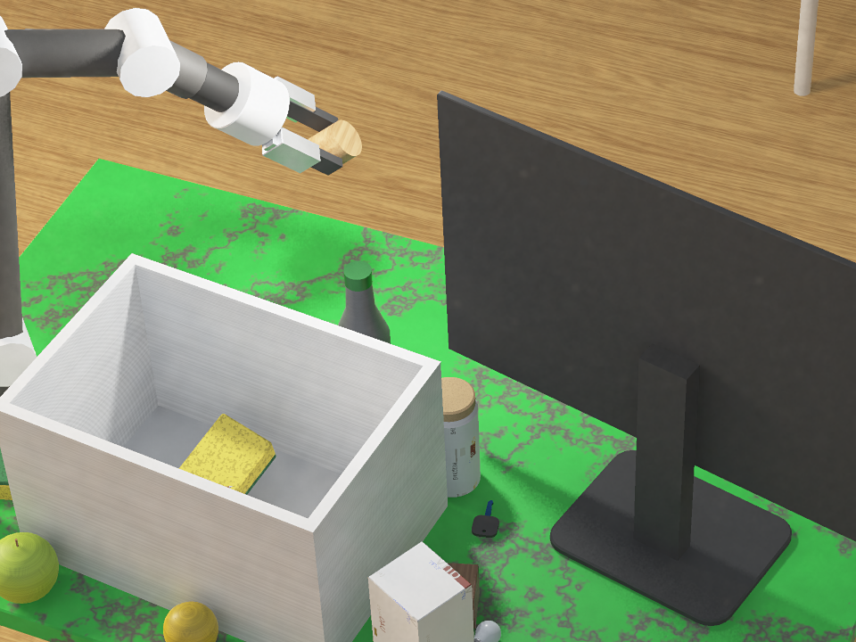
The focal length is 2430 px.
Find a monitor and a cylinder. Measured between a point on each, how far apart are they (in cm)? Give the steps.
Monitor: pixel (655, 353), depth ≈ 241.0 cm
Cylinder: pixel (339, 140), depth ≈ 267.9 cm
Offset in the image plane ≈ 39.7 cm
Depth offset = 267.9 − 241.0 = 26.9 cm
Distance = √(offset in the image plane² + depth offset²) = √(39.7² + 26.9²) = 48.0 cm
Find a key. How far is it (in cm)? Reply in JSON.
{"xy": [485, 523], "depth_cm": 262.5}
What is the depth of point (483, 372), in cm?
279.8
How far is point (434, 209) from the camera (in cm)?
393.2
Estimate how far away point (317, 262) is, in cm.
294.5
